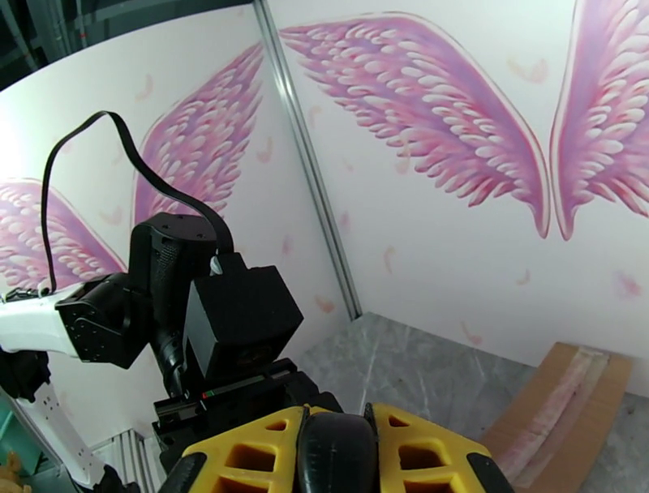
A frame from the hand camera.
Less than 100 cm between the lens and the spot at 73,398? yes
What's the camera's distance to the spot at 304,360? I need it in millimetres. The camera is 815 mm from the spot at 304,360.
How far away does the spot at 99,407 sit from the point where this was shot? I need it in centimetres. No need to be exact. Estimated at 60 cm.
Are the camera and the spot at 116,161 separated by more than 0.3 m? yes
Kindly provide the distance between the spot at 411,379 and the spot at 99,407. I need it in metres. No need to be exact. Estimated: 0.75 m.
